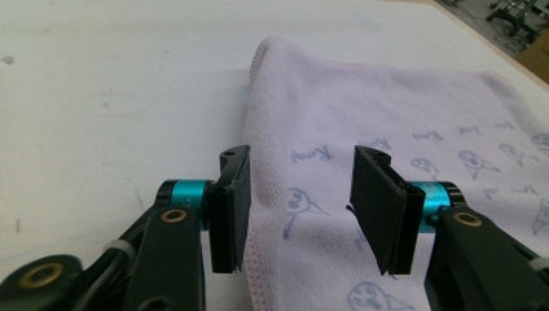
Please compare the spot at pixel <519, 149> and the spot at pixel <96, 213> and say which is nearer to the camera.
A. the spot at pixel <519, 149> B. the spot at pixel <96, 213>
B
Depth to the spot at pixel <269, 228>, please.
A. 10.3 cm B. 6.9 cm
A
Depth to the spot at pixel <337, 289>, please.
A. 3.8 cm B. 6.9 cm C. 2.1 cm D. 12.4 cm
D
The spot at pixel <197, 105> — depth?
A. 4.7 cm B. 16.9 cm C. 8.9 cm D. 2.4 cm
B
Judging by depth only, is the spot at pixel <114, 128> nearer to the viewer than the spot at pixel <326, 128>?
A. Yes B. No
A
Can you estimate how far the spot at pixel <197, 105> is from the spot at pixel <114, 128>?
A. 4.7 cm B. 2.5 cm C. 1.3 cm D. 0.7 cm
A
